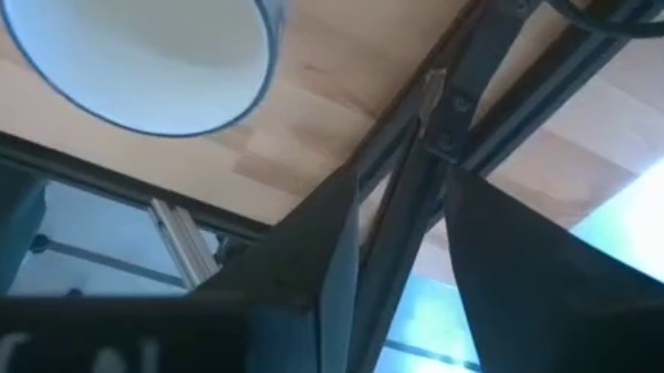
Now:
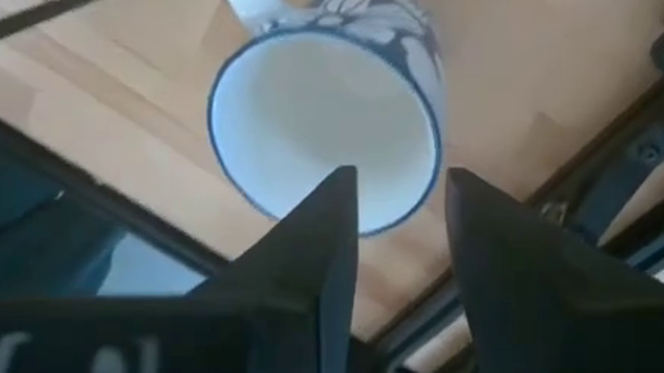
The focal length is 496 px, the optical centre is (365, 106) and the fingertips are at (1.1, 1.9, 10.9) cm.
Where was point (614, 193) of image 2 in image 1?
[490, 48]
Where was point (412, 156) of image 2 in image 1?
[247, 39]
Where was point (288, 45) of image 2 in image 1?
out of view
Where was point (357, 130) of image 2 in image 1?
[180, 18]
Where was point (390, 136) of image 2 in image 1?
[221, 21]
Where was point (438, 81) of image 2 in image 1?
out of view
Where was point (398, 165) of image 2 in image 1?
[234, 52]
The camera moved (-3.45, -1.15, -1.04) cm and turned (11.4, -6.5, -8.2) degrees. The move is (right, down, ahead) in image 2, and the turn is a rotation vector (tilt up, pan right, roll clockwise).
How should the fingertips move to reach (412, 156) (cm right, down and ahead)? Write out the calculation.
In image 1: (247, 39)
Lens distortion: small
With the camera's turn undone = (247, 39) rotated by (-11.4, 6.5, 8.2) degrees = (309, 127)
Parallax in x = 309 - 412 = -103 px
Pixels from centre = 309 - 365 = -56 px
Depth = (focal length · move right - pixels from centre · move ahead) / parallax = (496 · (-3.45) - (-56) · (-1.04)) / (-103) = (-1711.2 - 58.24) / (-103) = -1769.44 / (-103) = 17.2 cm
Right of the camera = (x - centre x) · depth / focal length = (412 - 365) · 17.2 / 496 = 1.6 cm
Down from the camera = (y - centre y) · depth / focal length = (156 - 106) · 17.2 / 496 = 1.7 cm
Offset = (right, down, depth) - fingertips = (1.6, 1.7, 17.2) - (1.1, 1.9, 10.9) = (0.5, -0.2, 6.3) cm
Between the fingers? no
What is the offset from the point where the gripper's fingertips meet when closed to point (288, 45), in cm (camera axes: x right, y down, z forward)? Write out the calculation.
In image 1: out of view, so can't triangulate
Depth by eye ≈ 16.0 cm
Right of the camera = (x - centre x) · depth / focal length = (288 - 365) · 16.0 / 496 = -2.5 cm
Down from the camera = (y - centre y) · depth / focal length = (45 - 106) · 16.0 / 496 = -2.0 cm
Offset = (right, down, depth) - fingertips = (-2.5, -2.0, 16.0) - (1.1, 1.9, 10.9) = (-3.6, -3.9, 5.1) cm
Between the fingers? no
